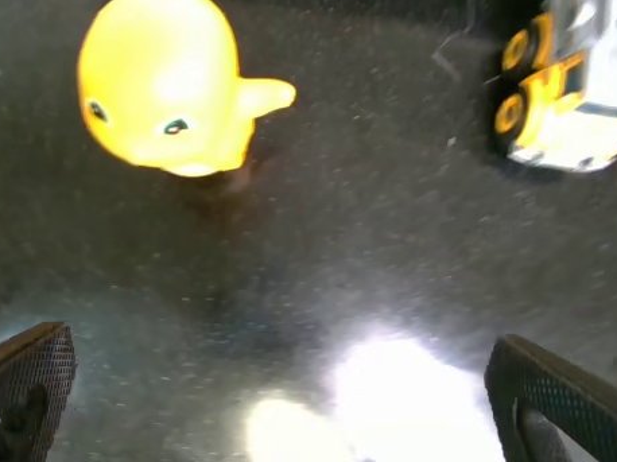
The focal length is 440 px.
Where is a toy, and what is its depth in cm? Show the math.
Pixel: (170, 105)
Edge pixels: (109, 149), (230, 28)
Span in pixels = √((230 − 109)² + (149 − 28)²) = 171 px
Real span ≈ 6.5 cm
Distance = focal length × real span ÷ span in pixels = 440 × 6.5 ÷ 171 = 16.7 cm
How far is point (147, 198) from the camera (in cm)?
28.1
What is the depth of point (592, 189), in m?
0.279
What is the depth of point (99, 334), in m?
0.271
